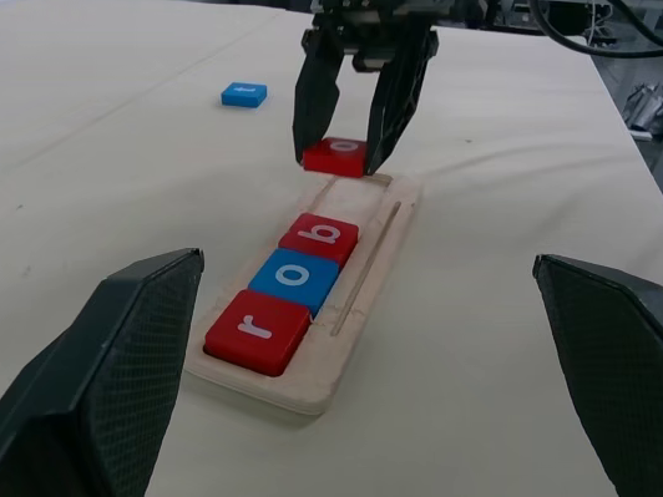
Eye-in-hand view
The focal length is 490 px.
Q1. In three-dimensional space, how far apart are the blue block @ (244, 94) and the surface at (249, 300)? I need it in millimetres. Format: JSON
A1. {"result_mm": 256}

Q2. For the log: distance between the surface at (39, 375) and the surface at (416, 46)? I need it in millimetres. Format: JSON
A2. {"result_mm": 200}

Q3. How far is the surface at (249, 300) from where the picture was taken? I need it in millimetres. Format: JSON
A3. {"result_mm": 196}

